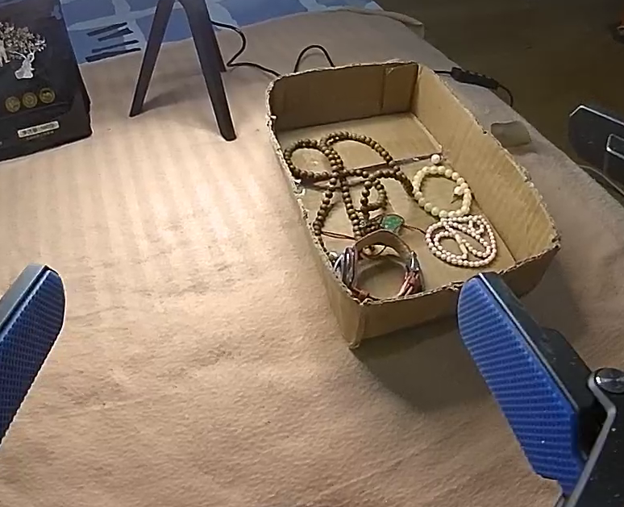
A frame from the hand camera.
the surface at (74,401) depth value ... 30.7 centimetres
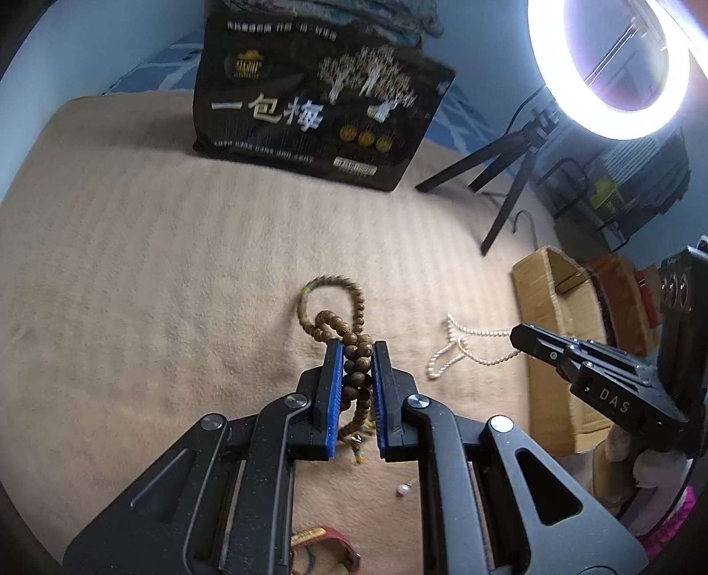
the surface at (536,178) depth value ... 165.4 centimetres
